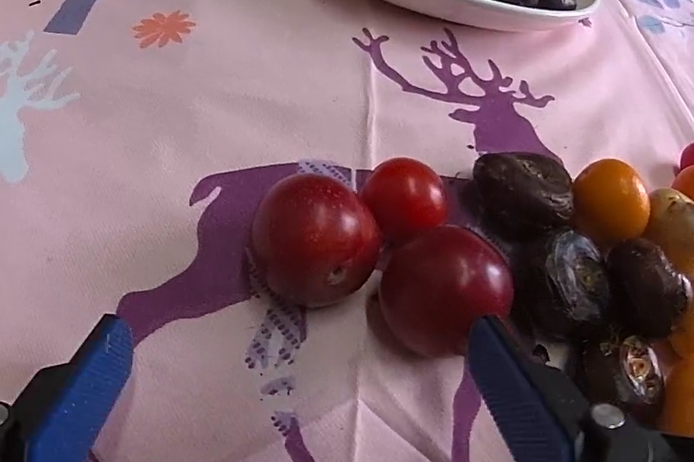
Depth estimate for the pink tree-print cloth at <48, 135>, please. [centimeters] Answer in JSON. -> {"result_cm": 17.6}
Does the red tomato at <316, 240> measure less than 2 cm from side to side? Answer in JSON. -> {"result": false}
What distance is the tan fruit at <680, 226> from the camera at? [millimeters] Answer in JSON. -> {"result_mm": 140}
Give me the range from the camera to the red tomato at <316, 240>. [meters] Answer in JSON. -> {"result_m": 0.126}
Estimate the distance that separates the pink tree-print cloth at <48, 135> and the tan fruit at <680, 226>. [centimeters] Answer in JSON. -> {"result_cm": 26.6}
